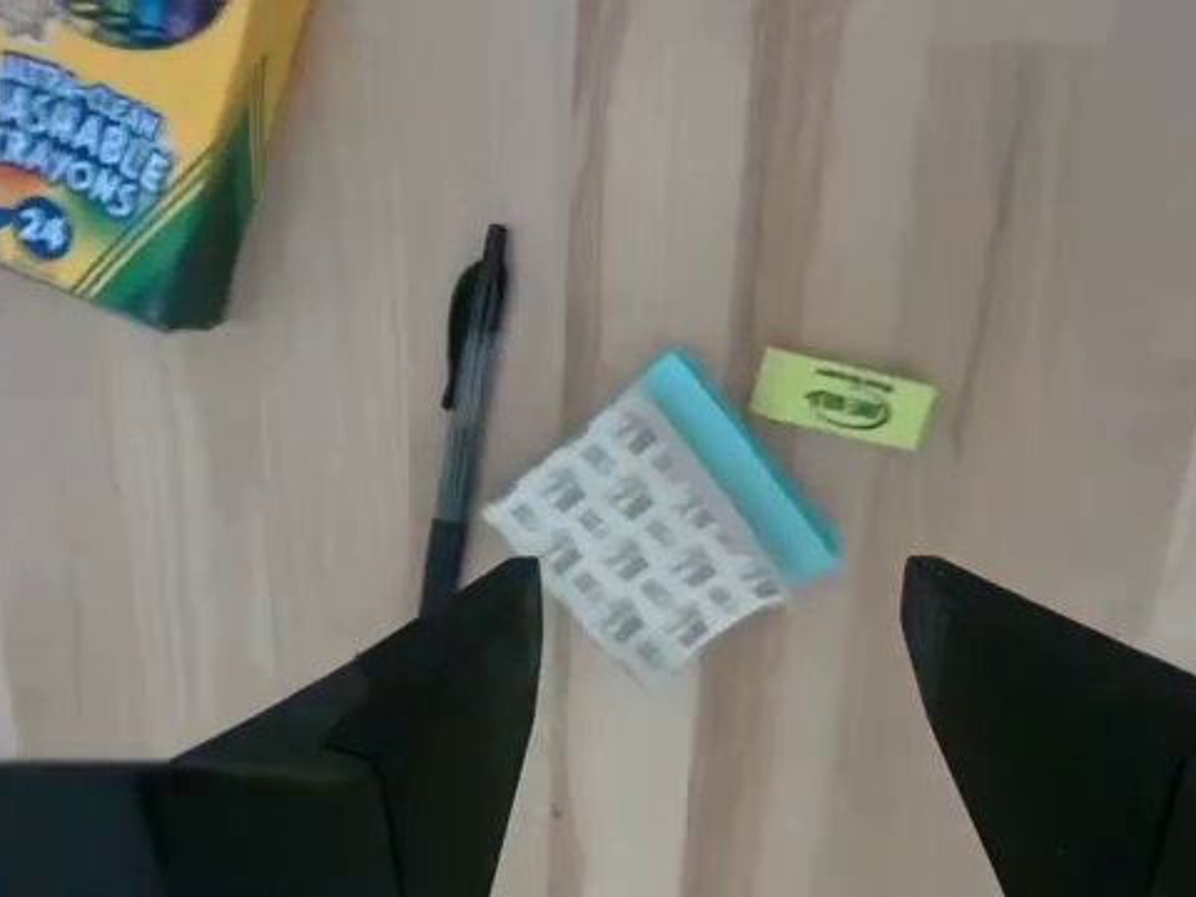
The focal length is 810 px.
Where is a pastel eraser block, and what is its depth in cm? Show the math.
Location: (843, 399)
Edge pixels: (759, 378), (929, 420)
Apparent size = sqrt((929 - 759)^2 + (420 - 378)^2) = 175 px
Actual size ≈ 5.0 cm
Depth = focal length * actual size / apparent size = 810 * 5.0 / 175 = 23.1 cm
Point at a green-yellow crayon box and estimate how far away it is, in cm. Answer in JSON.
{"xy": [100, 138], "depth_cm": 19.9}
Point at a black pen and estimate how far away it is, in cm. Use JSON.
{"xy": [462, 397], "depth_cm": 23.4}
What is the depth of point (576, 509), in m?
0.237
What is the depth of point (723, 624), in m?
0.244
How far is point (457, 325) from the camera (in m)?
0.233
